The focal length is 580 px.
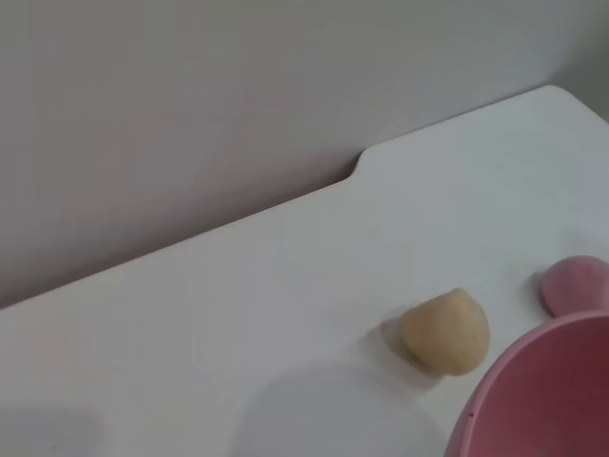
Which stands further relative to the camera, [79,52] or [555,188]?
[555,188]

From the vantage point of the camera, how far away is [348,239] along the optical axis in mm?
459

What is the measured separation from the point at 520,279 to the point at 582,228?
0.128m

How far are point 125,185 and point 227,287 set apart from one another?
0.095m

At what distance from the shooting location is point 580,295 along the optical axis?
0.451m

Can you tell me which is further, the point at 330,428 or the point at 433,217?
the point at 433,217

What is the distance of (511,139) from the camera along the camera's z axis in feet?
2.097

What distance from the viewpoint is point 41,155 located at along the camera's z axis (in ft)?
0.984

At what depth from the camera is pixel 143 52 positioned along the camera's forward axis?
29.3cm

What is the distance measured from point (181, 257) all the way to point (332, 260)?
0.114 meters

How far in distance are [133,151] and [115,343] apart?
11.3cm

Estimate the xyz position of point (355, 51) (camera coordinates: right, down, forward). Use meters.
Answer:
(0.041, -0.128, 0.415)

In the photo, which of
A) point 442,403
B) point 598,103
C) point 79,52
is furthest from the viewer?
point 598,103

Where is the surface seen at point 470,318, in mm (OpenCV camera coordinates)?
(110, 56, 371)

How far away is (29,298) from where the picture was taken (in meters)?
0.346

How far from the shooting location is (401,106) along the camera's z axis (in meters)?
0.528

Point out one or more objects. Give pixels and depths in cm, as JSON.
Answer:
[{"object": "beige ball", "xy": [445, 331], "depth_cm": 36.5}, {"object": "small pink ball", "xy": [575, 283], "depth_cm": 45.6}]

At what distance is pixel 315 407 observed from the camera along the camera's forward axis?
354 mm
